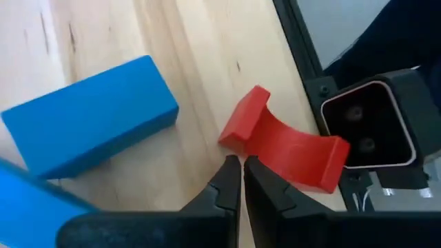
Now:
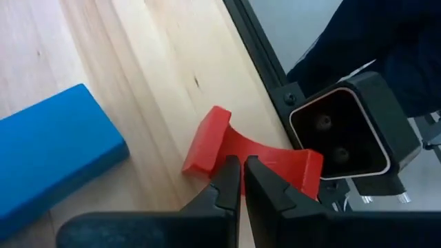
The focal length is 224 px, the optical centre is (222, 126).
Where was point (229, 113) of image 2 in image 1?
[268, 93]
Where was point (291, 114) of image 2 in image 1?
[324, 104]
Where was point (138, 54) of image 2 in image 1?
[190, 37]
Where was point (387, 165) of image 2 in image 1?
[412, 157]
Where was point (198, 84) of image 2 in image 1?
[240, 69]
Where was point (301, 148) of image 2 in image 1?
[328, 135]
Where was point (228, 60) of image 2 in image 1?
[268, 49]
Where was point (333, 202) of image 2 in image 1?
[354, 193]
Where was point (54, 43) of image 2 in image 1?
[123, 22]
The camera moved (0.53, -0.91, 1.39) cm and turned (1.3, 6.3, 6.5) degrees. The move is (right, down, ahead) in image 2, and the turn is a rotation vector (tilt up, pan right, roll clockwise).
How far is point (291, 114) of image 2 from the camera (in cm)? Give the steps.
Same point in image 1: (324, 104)
Lens distortion: small
Without the rotation = (324, 104) rotated by (-1.3, -6.3, -6.5) degrees = (293, 100)
Parallax in y = 100 - 114 = -14 px
Pixels from centre = 100 - 126 = -26 px
Depth = (focal length * move down - pixels from centre * move ahead) / parallax = (224 * (-0.91) - (-26) * 1.39) / (-14) = (-203.84 - (-36.14)) / (-14) = -167.7 / (-14) = 12.0 cm
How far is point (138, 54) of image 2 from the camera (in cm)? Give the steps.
Same point in image 1: (190, 37)
Lens distortion: small
Without the rotation = (190, 37) rotated by (-1.3, -6.3, -6.5) degrees = (155, 46)
Parallax in x = 155 - 138 = 17 px
Pixels from centre = 155 - 222 = -67 px
Depth = (focal length * move right - pixels from centre * move ahead) / parallax = (224 * 0.53 - (-67) * 1.39) / 17 = (118.72 - (-93.13)) / 17 = 211.85 / 17 = 12.5 cm
